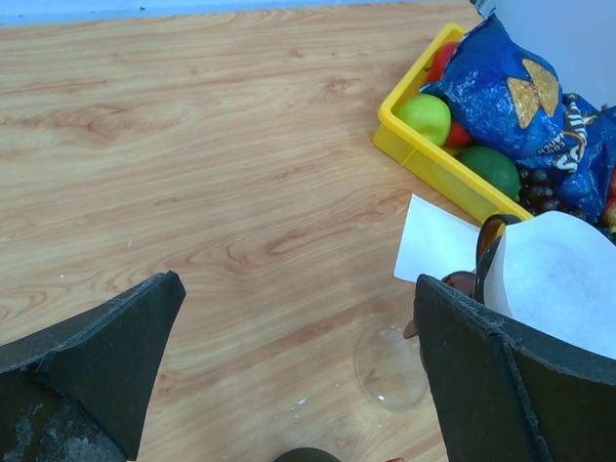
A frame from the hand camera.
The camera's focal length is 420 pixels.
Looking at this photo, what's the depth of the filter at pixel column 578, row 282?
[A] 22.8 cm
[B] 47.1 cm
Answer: [A]
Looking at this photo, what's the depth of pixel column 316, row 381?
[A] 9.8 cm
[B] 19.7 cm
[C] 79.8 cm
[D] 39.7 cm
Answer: [D]
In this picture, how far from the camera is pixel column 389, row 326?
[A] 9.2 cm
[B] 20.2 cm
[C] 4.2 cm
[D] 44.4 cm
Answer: [D]
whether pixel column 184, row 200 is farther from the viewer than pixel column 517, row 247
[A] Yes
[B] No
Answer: [A]
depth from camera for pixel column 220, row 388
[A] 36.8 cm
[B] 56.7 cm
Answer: [A]
